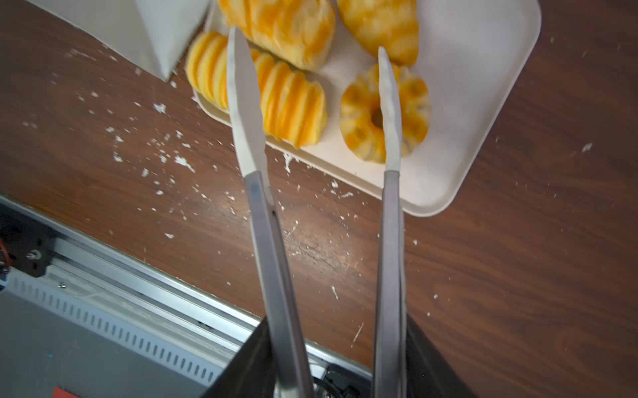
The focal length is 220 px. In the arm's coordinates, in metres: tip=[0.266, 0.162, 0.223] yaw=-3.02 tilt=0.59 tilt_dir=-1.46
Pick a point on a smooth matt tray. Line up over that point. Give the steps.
Smooth matt tray: at (482, 85)
Spot straight below the gripper: (328, 262)
Gap right in the image ≈ 0.173 m
Gap up in the image ≈ 0.191 m
Image right, in the arm's axes = (cos(yaw), sin(yaw)) = (cos(-3.02), sin(-3.02)) = (-0.993, -0.121)
Image up, in the arm's axes = (-sin(yaw), cos(yaw)) = (0.121, -0.993)
Move = gap right * image right + gap up * image up = 0.173 * (-0.993, -0.121) + 0.191 * (0.121, -0.993) = (-0.149, -0.211) m
Goal = tip + move = (0.266, 0.162) + (-0.149, -0.211) = (0.117, -0.049) m
Length of the move = sqrt((-0.149)^2 + (-0.211)^2) = 0.258 m
Already lined up (within 0.02 m)? 0.258 >= 0.02, so no
